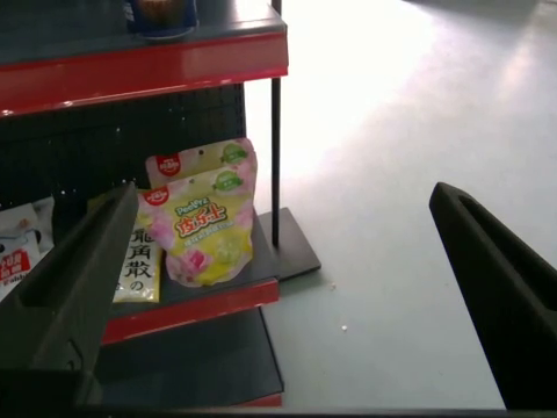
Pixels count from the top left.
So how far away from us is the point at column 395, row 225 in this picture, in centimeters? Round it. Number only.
153
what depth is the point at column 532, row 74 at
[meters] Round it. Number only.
2.34
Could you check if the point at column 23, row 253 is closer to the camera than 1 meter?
Yes.
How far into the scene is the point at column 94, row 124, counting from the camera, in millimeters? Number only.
712
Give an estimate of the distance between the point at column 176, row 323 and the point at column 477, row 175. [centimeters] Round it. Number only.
158
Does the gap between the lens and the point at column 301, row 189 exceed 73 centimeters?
Yes.
